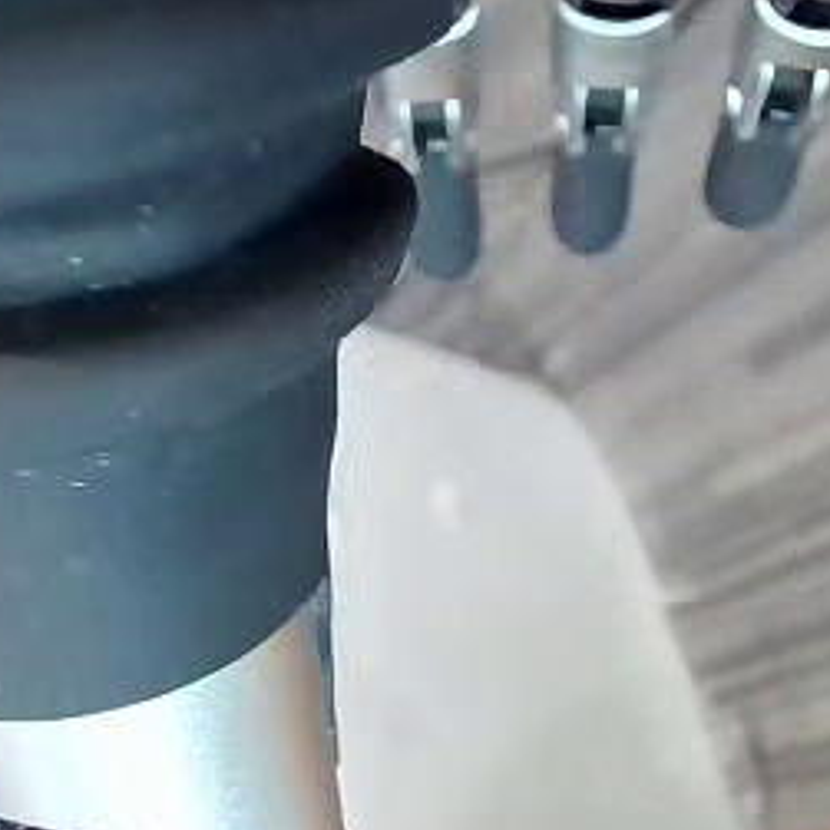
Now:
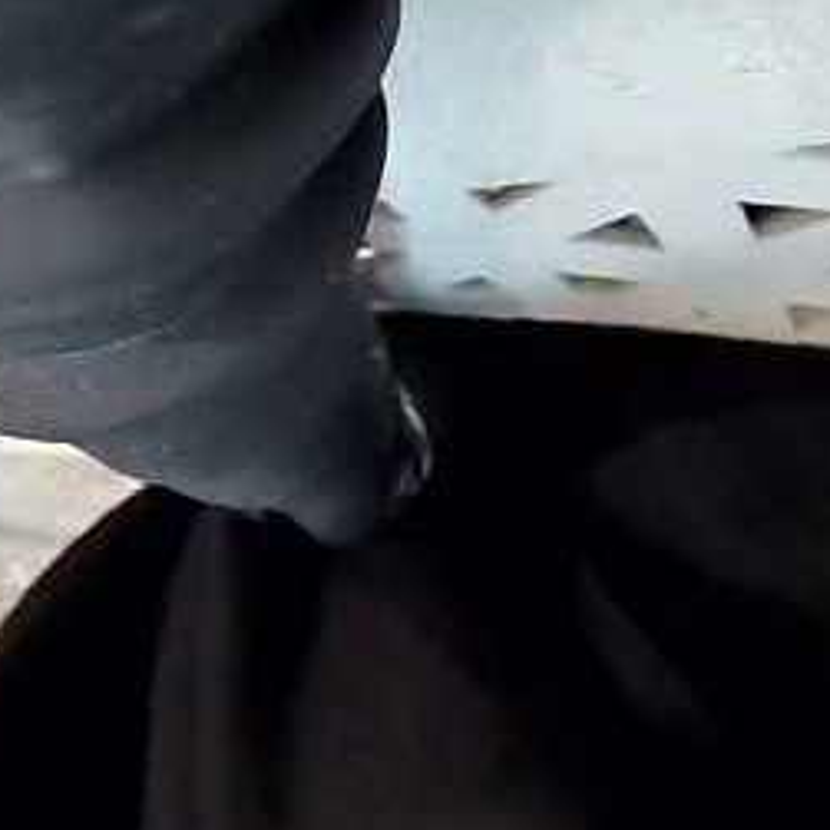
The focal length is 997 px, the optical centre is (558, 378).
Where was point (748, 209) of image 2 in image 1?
out of view
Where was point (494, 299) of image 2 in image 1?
out of view
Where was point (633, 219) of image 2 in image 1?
out of view
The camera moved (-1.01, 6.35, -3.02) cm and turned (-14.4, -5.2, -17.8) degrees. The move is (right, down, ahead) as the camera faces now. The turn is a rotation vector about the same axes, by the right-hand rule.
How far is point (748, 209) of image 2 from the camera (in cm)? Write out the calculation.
Same point in image 1: out of view, so can't triangulate
Estimated depth: about 9.1 cm
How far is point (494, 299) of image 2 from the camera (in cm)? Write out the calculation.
Same point in image 1: out of view, so can't triangulate
Estimated depth: about 10.4 cm
